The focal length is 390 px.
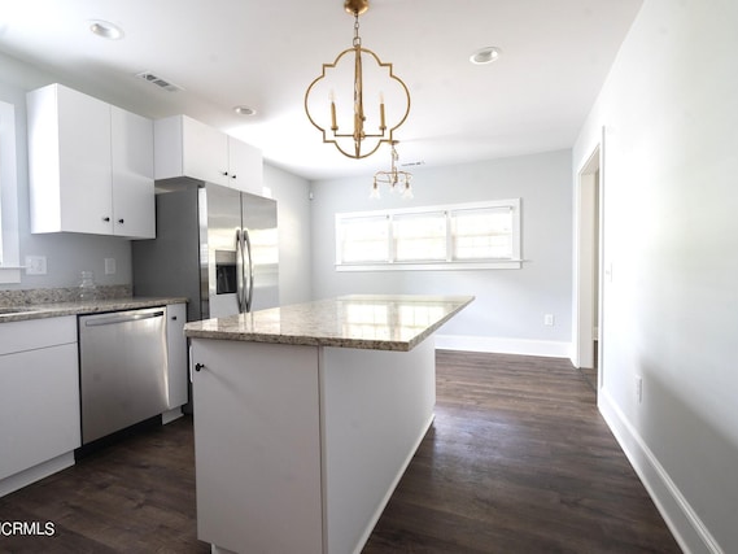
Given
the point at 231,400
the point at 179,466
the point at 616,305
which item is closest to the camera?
the point at 231,400

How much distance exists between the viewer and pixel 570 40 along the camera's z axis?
2.36m

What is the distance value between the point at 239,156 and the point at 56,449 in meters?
2.55

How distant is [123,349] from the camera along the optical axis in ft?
7.76

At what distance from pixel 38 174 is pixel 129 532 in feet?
7.08

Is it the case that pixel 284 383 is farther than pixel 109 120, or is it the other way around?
pixel 109 120

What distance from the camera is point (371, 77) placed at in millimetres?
2728

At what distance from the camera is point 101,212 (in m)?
2.52

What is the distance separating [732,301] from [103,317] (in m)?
2.89

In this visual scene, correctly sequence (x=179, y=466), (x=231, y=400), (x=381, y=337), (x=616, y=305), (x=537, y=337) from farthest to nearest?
(x=537, y=337) > (x=616, y=305) > (x=179, y=466) > (x=231, y=400) > (x=381, y=337)

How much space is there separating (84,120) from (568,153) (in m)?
4.73

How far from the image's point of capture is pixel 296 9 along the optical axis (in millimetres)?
1988

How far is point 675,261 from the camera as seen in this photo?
1663 millimetres

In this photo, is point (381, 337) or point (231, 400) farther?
point (231, 400)

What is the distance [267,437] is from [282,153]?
12.2 feet

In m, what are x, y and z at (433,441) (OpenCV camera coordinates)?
(0.40, 1.03, 2.45)

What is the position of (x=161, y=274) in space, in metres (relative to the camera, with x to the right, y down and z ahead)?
(-1.61, -0.02, 2.94)

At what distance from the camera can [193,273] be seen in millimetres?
2800

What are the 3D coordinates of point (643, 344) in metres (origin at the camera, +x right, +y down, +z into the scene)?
(1.41, 0.35, 2.06)

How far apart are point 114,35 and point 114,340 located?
176 cm

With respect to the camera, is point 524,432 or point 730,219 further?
point 524,432

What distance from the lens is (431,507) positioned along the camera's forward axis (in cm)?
178

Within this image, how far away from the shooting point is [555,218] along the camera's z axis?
470cm
